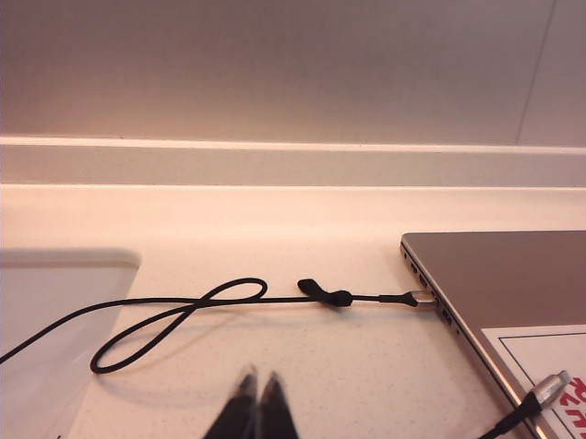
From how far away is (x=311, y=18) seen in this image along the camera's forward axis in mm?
455

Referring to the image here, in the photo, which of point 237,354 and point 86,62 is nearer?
point 237,354

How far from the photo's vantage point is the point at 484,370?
0.246 meters

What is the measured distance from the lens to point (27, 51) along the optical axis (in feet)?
1.460

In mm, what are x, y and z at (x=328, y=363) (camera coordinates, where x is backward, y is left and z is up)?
(-258, -22, -89)

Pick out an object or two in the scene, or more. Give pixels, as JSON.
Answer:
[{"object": "long thin black charging cable", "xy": [182, 308]}]

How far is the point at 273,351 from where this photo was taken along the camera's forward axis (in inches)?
10.47

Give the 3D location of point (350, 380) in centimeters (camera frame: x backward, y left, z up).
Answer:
(-24.6, -3.4, -9.5)

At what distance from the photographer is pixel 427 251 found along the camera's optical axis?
0.348m

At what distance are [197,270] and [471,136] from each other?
388 millimetres

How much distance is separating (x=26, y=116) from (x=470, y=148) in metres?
0.528

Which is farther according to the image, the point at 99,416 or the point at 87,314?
the point at 87,314

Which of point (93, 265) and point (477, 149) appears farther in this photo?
point (477, 149)

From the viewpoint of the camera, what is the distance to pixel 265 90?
19.08 inches

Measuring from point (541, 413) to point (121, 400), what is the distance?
216 millimetres

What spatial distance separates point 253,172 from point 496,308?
32.0 centimetres

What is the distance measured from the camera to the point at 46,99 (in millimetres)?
469

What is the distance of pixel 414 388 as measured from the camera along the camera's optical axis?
0.243 meters
